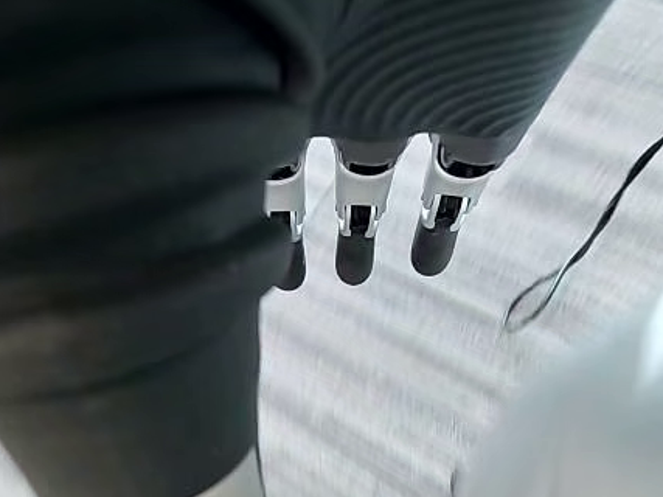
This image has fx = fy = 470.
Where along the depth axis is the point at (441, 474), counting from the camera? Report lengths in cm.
approx. 49.9 centimeters
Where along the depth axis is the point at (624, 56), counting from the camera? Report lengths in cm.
approx. 63.9 centimeters
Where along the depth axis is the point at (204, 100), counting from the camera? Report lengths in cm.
approx. 5.3 centimeters
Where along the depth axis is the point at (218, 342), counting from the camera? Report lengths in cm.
approx. 6.0 centimeters
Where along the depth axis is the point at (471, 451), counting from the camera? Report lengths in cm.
approx. 50.1 centimeters
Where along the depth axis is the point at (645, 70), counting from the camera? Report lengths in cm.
approx. 62.5 centimeters
